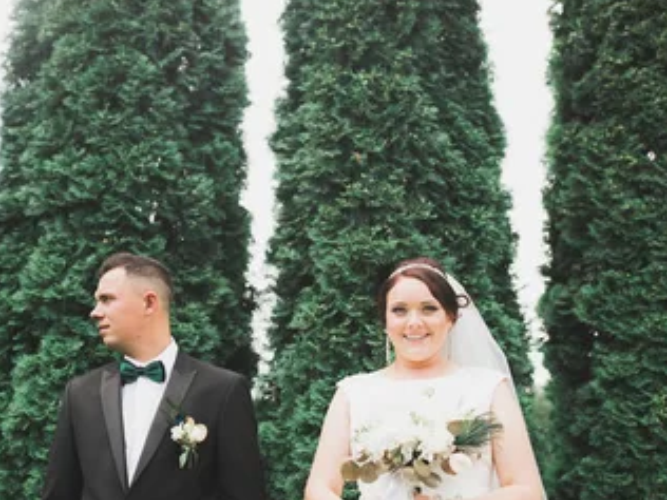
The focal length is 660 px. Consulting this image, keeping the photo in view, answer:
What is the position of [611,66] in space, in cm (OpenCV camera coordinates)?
(199, -132, 515)

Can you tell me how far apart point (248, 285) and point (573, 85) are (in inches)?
114

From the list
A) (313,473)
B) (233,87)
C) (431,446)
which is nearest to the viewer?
(431,446)

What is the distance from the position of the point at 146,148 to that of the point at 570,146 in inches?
123

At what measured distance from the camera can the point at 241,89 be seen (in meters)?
5.41

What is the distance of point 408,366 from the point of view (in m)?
3.17

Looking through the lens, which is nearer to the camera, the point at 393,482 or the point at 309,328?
the point at 393,482

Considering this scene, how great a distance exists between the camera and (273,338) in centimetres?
491

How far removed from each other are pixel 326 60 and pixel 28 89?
94.4 inches

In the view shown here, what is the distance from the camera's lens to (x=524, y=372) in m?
4.86

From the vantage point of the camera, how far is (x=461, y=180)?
5.11 metres

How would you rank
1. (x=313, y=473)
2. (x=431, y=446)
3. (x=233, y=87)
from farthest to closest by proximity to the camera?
(x=233, y=87) > (x=313, y=473) > (x=431, y=446)

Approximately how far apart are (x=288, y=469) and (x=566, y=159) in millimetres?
3058

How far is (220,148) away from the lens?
5.21 m

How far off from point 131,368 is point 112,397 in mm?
171

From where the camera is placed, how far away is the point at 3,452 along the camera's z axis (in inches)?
166

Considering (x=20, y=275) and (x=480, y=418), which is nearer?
(x=480, y=418)

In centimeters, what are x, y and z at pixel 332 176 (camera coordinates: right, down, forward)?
(-2, -54, 497)

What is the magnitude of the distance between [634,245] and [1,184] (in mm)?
4705

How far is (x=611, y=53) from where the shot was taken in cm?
516

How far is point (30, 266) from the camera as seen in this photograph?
4.53 metres

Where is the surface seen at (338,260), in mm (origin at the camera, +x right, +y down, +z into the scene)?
(25, 81, 4652)
